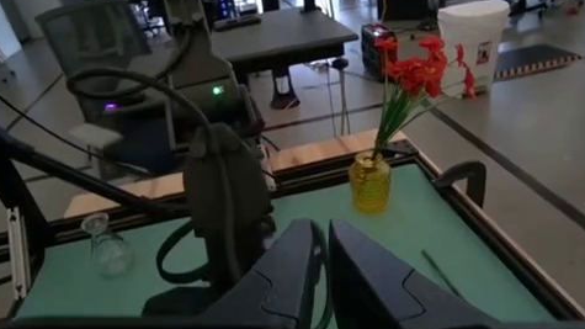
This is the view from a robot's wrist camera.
### Is pixel (x=527, y=244) less than 2.7 m away from where the picture was taken? Answer yes or no.
Yes.

### Please identify which of pixel (x=278, y=96) and pixel (x=264, y=65) is nearest the camera.
Pixel (x=264, y=65).

### What distance is there between pixel (x=527, y=244) and pixel (x=181, y=54), in meters? Round it.
1.8 m.

### Depth to pixel (x=487, y=137), please. Measure in meters. Round it.
2.5 m.

